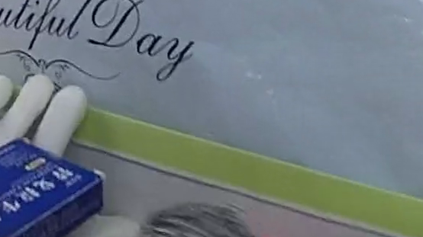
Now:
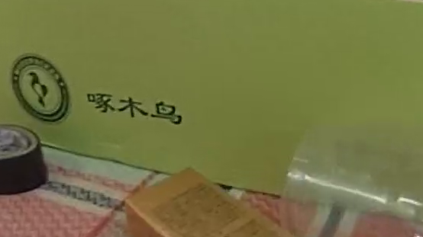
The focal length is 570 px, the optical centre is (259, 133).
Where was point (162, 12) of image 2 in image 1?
out of view
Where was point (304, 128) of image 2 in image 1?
out of view
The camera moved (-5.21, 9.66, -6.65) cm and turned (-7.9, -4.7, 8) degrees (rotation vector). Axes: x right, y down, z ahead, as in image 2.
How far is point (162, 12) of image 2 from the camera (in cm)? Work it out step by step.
Same point in image 1: out of view, so can't triangulate
Depth ≈ 20.7 cm
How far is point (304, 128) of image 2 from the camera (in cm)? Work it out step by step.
Same point in image 1: out of view, so can't triangulate
Depth ≈ 21.2 cm
